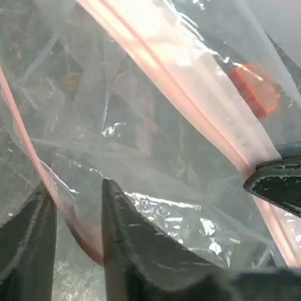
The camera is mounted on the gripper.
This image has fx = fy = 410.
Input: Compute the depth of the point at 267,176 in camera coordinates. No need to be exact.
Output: 140 millimeters
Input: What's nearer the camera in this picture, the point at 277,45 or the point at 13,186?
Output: The point at 13,186
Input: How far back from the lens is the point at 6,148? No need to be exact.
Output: 349 millimeters
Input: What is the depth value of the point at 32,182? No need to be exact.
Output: 354 millimeters
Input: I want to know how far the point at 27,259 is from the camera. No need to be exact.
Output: 79 millimeters
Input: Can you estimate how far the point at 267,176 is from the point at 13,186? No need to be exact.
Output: 260 millimeters
